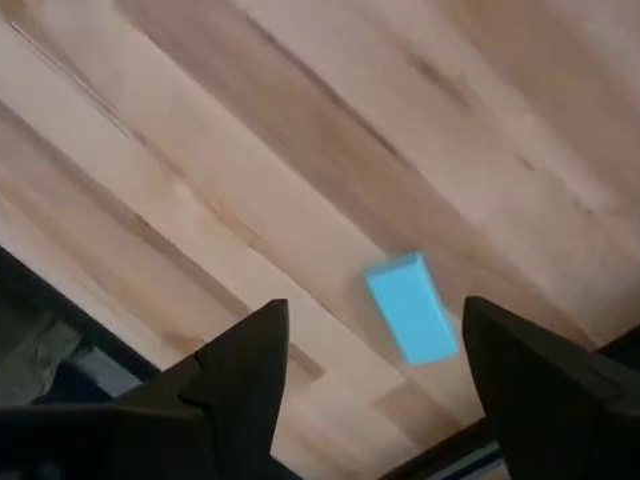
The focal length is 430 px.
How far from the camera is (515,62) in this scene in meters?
0.184

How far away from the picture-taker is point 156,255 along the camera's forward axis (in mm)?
269

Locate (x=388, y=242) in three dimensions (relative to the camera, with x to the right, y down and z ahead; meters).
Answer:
(0.037, 0.001, 0.232)

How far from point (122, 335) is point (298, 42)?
0.744ft

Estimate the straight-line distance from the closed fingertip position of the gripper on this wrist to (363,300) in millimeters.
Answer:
144

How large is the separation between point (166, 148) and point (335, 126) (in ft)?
0.311

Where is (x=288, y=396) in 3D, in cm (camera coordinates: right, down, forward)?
(-2.1, 10.7, 29.4)

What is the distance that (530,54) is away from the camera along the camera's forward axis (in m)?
0.182

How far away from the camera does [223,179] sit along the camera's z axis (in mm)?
238

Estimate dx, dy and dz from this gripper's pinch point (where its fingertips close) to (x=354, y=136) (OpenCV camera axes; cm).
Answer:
(0.1, -7.0, 10.5)

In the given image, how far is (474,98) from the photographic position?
0.194 metres

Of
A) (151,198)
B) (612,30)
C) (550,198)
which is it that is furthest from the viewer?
(151,198)

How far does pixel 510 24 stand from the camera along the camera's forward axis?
0.586ft

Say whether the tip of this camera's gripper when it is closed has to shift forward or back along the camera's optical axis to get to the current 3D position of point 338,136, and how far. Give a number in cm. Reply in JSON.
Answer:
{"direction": "forward", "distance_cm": 10.6}

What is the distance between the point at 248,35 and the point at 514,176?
0.470ft

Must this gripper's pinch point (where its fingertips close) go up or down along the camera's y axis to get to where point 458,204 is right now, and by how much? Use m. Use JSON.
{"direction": "up", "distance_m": 0.037}

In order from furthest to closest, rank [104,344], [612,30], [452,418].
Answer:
[104,344] > [452,418] > [612,30]

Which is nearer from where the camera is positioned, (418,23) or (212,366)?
(212,366)

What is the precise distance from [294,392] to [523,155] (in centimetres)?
20.5

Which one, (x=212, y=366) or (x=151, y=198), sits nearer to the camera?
(x=212, y=366)

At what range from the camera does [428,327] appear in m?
0.233

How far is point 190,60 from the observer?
0.706 ft

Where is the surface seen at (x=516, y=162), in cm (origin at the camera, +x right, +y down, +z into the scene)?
(9.4, -3.7, 20.1)

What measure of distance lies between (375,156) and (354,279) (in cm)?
7.2

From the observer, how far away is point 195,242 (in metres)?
0.259

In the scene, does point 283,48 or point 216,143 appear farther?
point 216,143
